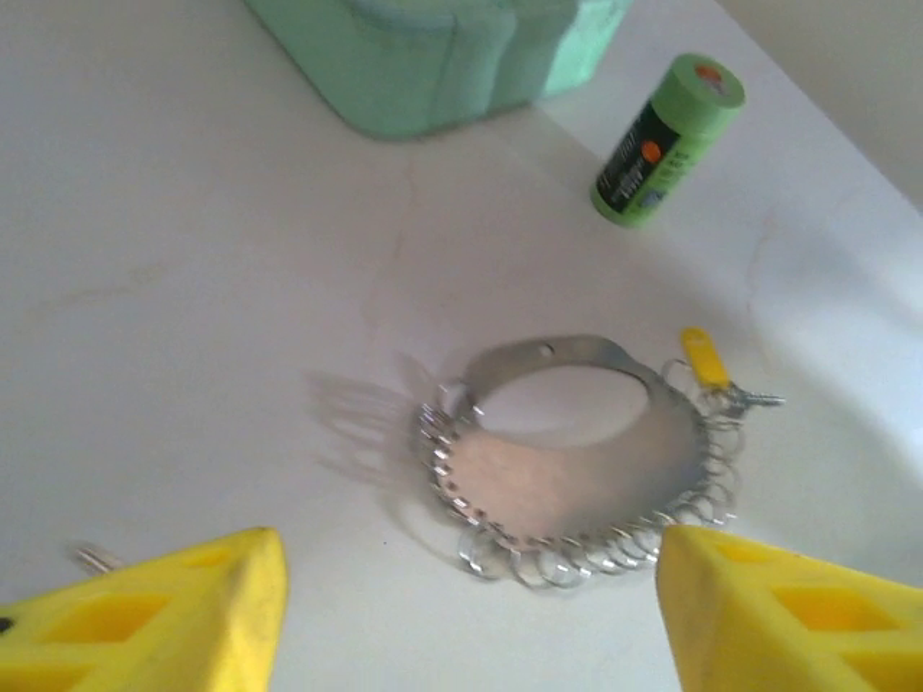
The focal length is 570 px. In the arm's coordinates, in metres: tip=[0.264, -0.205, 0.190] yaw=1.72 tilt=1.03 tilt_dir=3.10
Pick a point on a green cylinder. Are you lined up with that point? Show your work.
Green cylinder: pixel (697, 100)
Where the gripper would land if lowered straight down: (349, 639)
Error right in the picture ≈ 0.159 m
Error up in the picture ≈ 0.269 m
Picture right, in the arm's axes = (cos(yaw), sin(yaw)) = (cos(1.72), sin(1.72)) = (-0.149, 0.989)
Picture up, in the arm's axes = (-sin(yaw), cos(yaw)) = (-0.989, -0.149)
Move = error right * picture right + error up * picture up = 0.159 * (-0.149, 0.989) + 0.269 * (-0.989, -0.149) = (-0.290, 0.117) m
New position = tip + move = (0.264, -0.205) + (-0.290, 0.117) = (-0.026, -0.088) m
Distance to move = sqrt((-0.290)^2 + 0.117^2) = 0.313 m
Lined up (within 0.02 m)? 0.313 >= 0.02, so no
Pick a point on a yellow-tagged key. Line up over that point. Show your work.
Yellow-tagged key: pixel (703, 356)
Where the gripper would land if lowered straight down: (349, 639)
Error right in the picture ≈ 0.213 m
Error up in the picture ≈ 0.168 m
Picture right, in the arm's axes = (cos(yaw), sin(yaw)) = (cos(1.72), sin(1.72)) = (-0.149, 0.989)
Picture up, in the arm's axes = (-sin(yaw), cos(yaw)) = (-0.989, -0.149)
Move = error right * picture right + error up * picture up = 0.213 * (-0.149, 0.989) + 0.168 * (-0.989, -0.149) = (-0.198, 0.186) m
New position = tip + move = (0.264, -0.205) + (-0.198, 0.186) = (0.066, -0.019) m
Distance to move = sqrt((-0.198)^2 + 0.186^2) = 0.272 m
Lined up before moving (within 0.02 m)? 0.272 >= 0.02, so no
